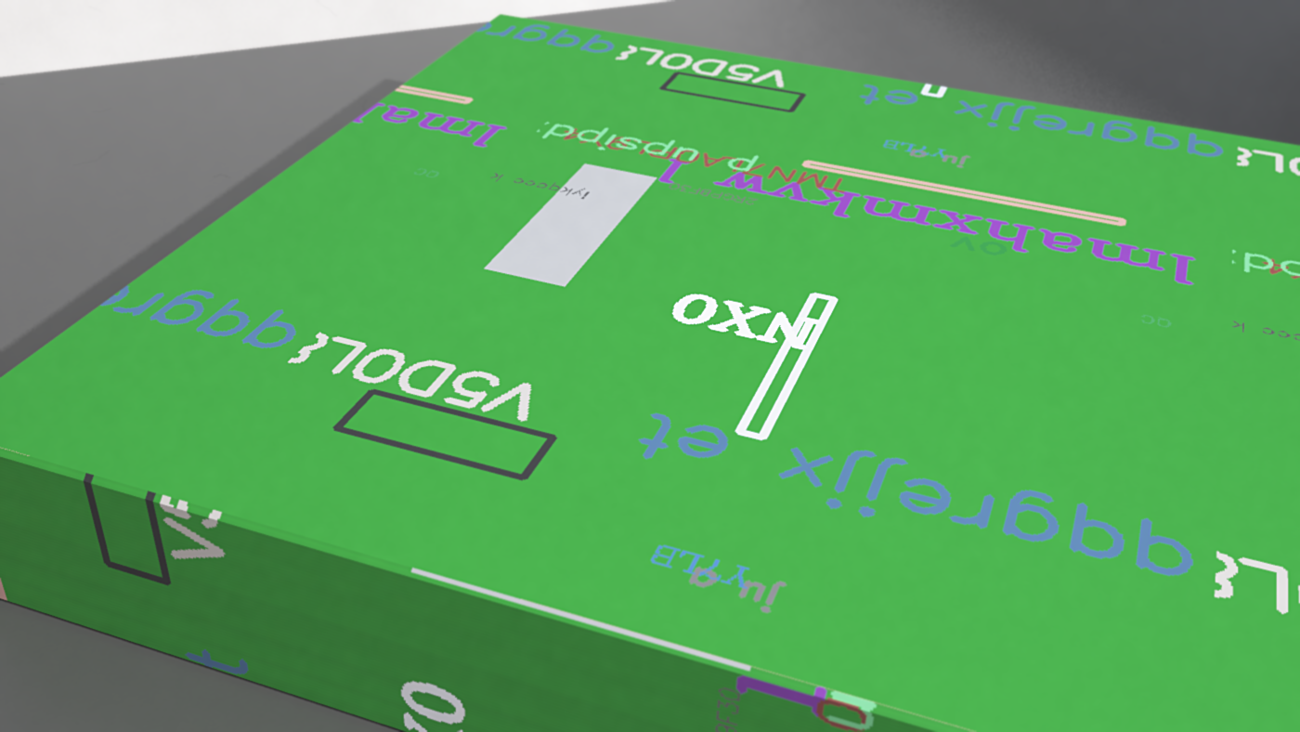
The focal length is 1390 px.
Of the point at (598,315) and the point at (1190,195), the shallower in depth is the point at (598,315).
The camera is separated from the point at (92,526) by 0.19 m.
The point at (765,208) and the point at (460,360) differ in depth, and the closer of them is the point at (460,360).
Between the point at (765,208) and the point at (460,360), the distance is 0.07 m.
From where the picture was taken, the point at (368,644) is about 0.18 m away.
The range from the camera to the point at (188,333) is 0.21 m.
